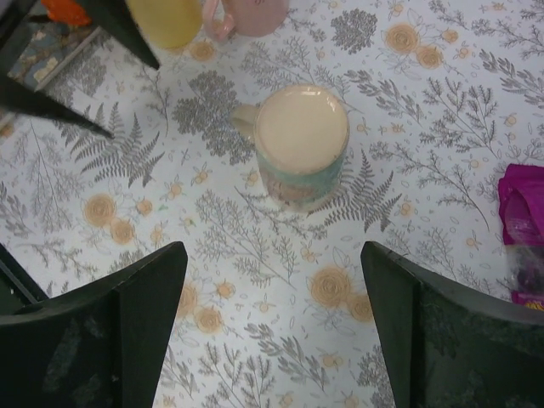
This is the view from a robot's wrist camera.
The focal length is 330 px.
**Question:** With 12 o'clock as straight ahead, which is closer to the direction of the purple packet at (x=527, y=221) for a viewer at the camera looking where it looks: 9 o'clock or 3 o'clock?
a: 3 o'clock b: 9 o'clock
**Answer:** a

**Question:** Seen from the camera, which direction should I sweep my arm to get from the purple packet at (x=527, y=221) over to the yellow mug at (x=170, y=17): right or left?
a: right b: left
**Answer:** b

